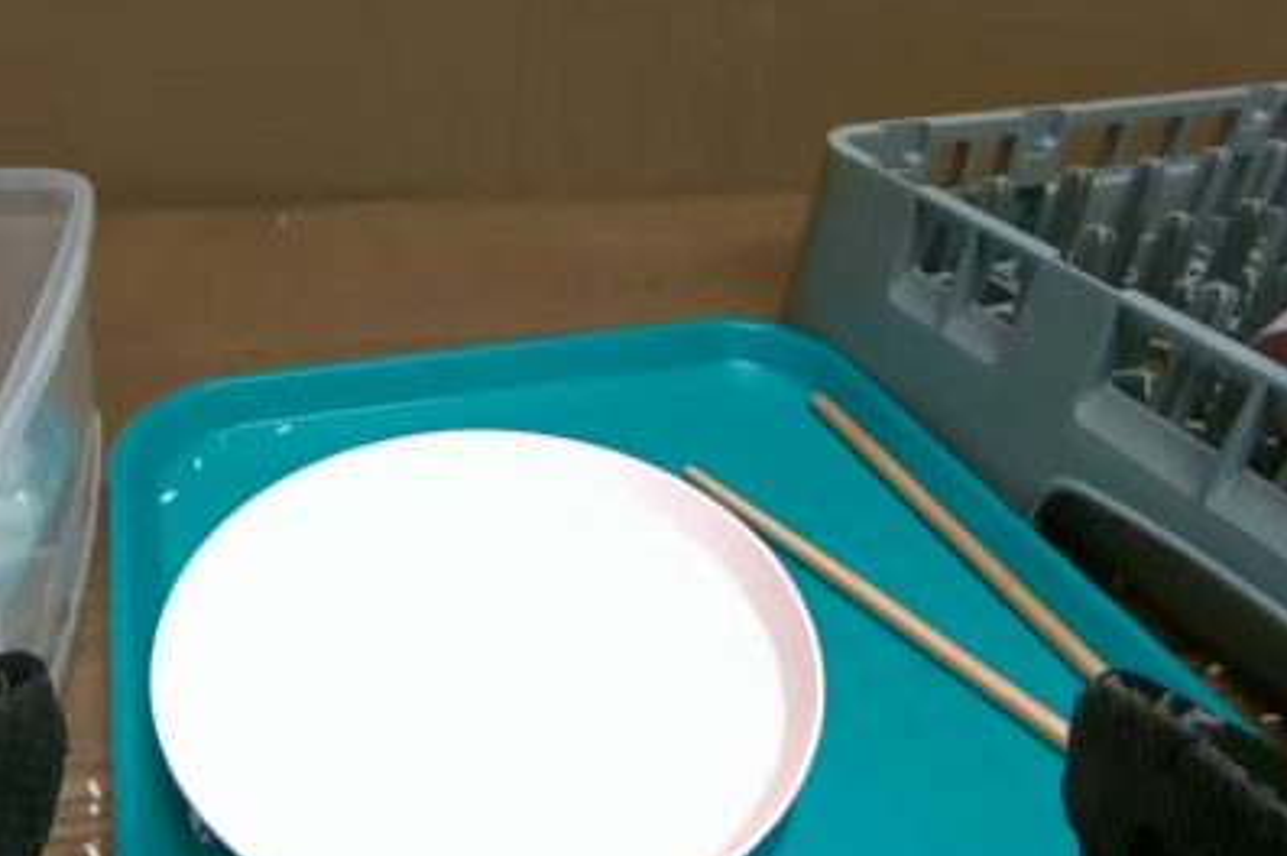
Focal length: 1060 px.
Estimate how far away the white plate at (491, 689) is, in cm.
29.0
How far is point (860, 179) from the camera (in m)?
0.45
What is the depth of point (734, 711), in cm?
30.4
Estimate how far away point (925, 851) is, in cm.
27.5
